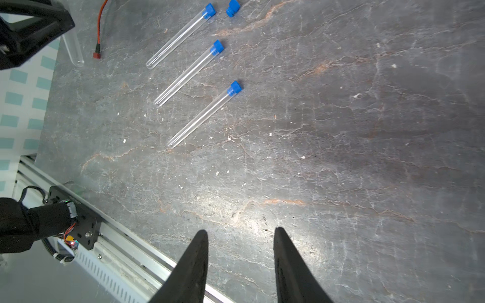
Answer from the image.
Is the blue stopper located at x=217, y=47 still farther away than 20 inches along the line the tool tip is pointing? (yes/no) no
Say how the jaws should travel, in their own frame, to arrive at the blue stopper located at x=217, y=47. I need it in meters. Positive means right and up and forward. (-0.036, 0.099, 0.249)
